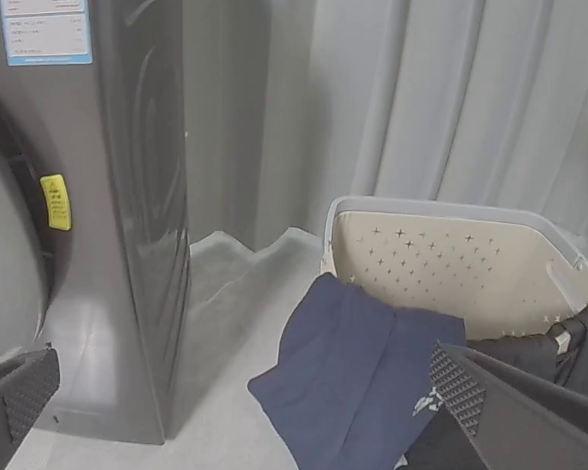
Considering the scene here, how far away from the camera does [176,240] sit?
1.999ft

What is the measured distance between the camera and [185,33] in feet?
2.235

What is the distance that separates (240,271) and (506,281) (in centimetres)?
57.9

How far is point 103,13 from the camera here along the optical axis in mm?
223

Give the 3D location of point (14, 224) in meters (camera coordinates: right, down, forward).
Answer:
(-0.211, 0.000, 0.260)

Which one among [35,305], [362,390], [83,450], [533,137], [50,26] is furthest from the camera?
[533,137]

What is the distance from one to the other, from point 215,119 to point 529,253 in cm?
68.0

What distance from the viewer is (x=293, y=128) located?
86.8cm

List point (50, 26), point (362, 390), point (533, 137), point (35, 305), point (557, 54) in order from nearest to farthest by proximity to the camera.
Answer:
point (50, 26)
point (35, 305)
point (362, 390)
point (557, 54)
point (533, 137)

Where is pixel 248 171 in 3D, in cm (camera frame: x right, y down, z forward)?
(-10.1, -14.2, 88.8)

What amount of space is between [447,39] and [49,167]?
0.804 meters

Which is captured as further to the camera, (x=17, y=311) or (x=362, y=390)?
(x=362, y=390)

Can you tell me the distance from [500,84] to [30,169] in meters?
0.972

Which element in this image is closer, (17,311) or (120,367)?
(17,311)

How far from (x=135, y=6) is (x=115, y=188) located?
0.161 m

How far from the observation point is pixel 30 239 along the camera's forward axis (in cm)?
27.1

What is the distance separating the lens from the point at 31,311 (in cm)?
31.5

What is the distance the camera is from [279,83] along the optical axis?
76.3 cm

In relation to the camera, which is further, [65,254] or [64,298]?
[64,298]

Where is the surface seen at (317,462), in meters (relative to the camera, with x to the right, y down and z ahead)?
(0.035, 0.294, 0.492)

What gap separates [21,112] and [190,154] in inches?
23.75

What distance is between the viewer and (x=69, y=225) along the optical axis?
315 millimetres

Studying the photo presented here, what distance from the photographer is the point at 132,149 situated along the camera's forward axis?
327 mm
